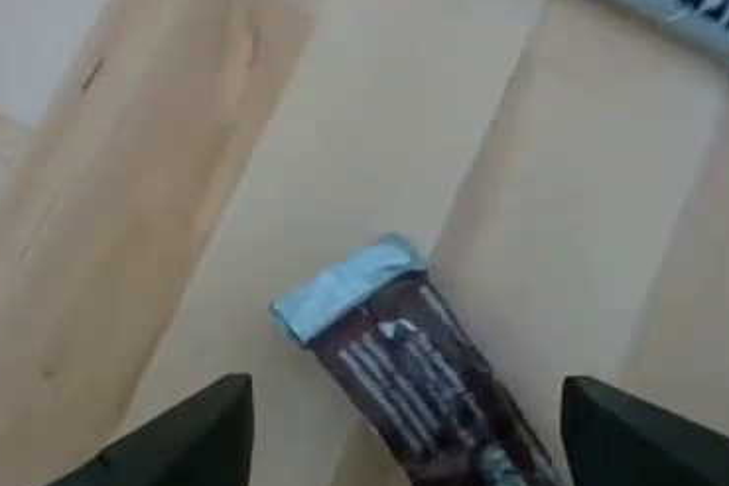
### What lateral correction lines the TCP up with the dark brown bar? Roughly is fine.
right: 1 cm

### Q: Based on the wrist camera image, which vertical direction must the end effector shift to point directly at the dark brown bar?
down

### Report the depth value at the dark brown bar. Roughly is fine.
12 cm

